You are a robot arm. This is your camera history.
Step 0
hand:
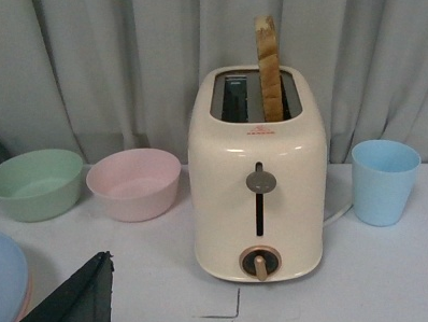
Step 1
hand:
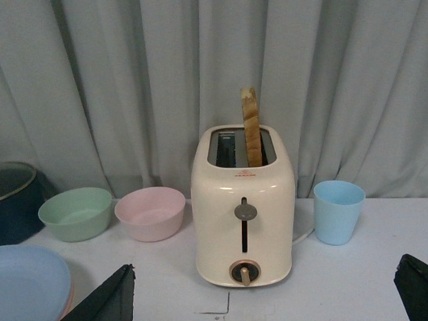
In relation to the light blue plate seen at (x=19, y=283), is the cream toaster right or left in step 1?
right
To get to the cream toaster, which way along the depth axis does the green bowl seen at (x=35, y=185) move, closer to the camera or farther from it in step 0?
closer
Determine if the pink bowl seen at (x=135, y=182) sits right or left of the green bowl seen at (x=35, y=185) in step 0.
right
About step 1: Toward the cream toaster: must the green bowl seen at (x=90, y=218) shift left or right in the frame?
right
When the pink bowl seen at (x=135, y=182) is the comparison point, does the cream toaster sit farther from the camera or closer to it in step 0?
closer
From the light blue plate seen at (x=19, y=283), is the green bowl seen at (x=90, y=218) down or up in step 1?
up
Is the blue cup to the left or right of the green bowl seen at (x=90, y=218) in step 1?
right
